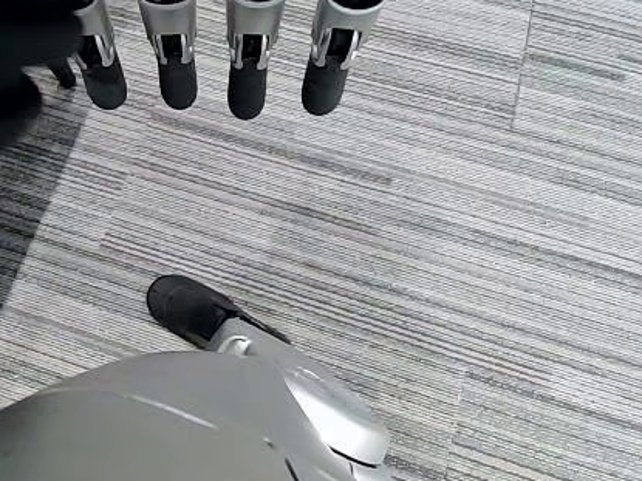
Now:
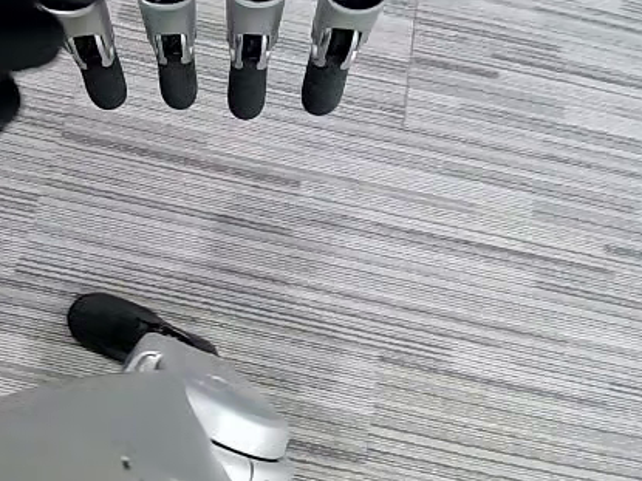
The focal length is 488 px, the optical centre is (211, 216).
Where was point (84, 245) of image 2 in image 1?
[166, 226]
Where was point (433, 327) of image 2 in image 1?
[531, 347]
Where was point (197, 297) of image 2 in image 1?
[275, 289]
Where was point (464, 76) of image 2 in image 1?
[585, 77]
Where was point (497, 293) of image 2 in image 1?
[607, 317]
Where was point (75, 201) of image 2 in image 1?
[160, 183]
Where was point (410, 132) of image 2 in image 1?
[519, 134]
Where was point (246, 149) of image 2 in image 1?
[334, 142]
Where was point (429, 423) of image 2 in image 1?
[518, 449]
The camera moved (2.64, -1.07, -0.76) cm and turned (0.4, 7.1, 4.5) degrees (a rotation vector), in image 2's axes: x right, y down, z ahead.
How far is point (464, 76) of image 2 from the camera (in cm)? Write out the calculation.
In image 1: (585, 77)
Lens distortion: small
Without the rotation = (585, 77) rotated by (-0.4, -7.1, -4.5) degrees = (486, 67)
Disparity in x = 486 - 464 = 22 px
Pixels from centre = 486 - 211 = 275 px
Depth = (focal length × move right - pixels from centre × move ahead) / disparity = (488 × 2.64 - 275 × (-0.76)) / 22 = (1288.32 - (-209)) / 22 = 1497.32 / 22 = 68.1 cm
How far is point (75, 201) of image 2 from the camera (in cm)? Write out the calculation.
In image 1: (160, 183)
Lens distortion: small
Without the rotation = (160, 183) rotated by (-0.4, -7.1, -4.5) degrees = (95, 192)
Disparity in x = 95 - 75 = 20 px
Pixels from centre = 95 - 211 = -116 px
Depth = (focal length × move right - pixels from centre × move ahead) / disparity = (488 × 2.64 - (-116) × (-0.76)) / 20 = (1288.32 - 88.16) / 20 = 1200.16 / 20 = 60.0 cm
